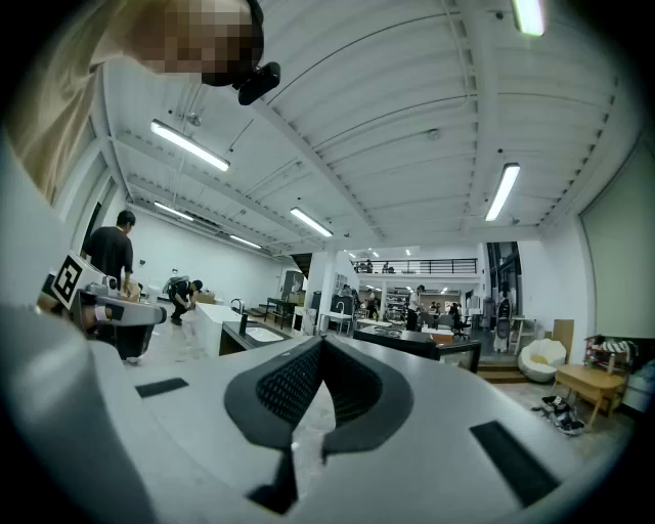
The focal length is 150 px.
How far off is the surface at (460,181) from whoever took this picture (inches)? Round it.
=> 63 in.
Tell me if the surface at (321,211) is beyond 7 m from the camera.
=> No.
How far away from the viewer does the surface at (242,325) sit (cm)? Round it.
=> 119 cm.
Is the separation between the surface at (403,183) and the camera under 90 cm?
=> No.
